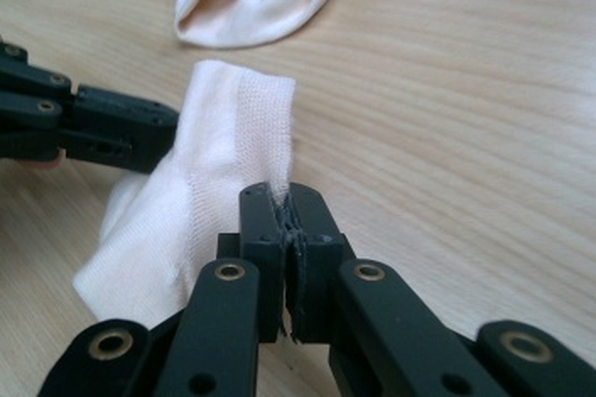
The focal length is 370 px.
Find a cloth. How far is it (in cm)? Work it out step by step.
Pixel: (225, 19)
Edges: (176, 20), (308, 20)
Size in the image = 308 − 176 = 132 px
True size ≈ 7.1 cm
Depth = focal length × true size ÷ size in the image = 370 × 7.1 ÷ 132 = 19.9 cm
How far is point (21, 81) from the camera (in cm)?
12.9
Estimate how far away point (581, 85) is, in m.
0.13
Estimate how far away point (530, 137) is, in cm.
12.5
